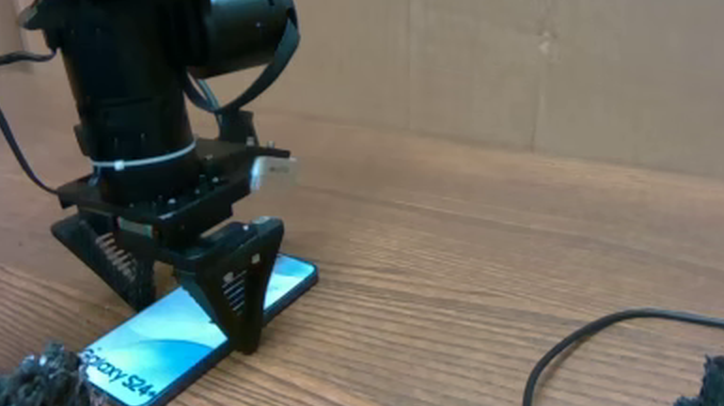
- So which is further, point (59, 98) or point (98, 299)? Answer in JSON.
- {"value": "point (59, 98)"}
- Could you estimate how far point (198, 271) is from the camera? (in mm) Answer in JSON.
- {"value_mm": 321}
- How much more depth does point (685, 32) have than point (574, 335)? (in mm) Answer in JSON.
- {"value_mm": 146}
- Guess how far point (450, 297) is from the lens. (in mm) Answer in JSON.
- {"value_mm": 425}
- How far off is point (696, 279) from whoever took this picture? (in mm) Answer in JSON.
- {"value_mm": 422}
